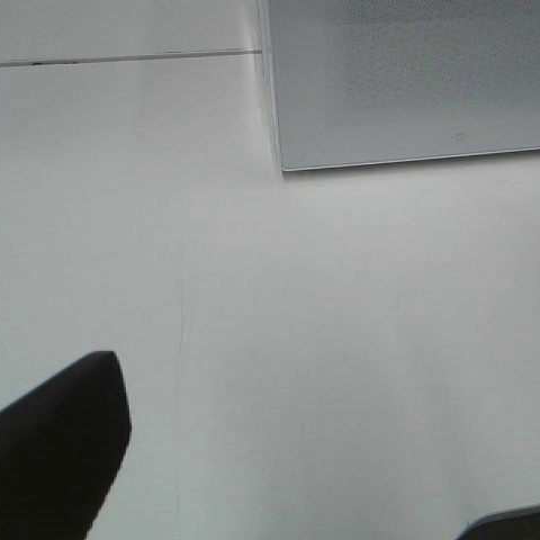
How far forward along the gripper's axis does the microwave seen at x=376, y=81 sit relative to the gripper's fingertips? Measure in cm. Reply in plain English.
The approach depth from the fingertips to the microwave seen at x=376, y=81 is about 40.1 centimetres.
What's the sideways correction so the jaws line up with the microwave seen at x=376, y=81? Measure in cm. Reply in plain English.
Lining my fingers up with the microwave seen at x=376, y=81 takes a sideways move of 2.9 centimetres to the right.
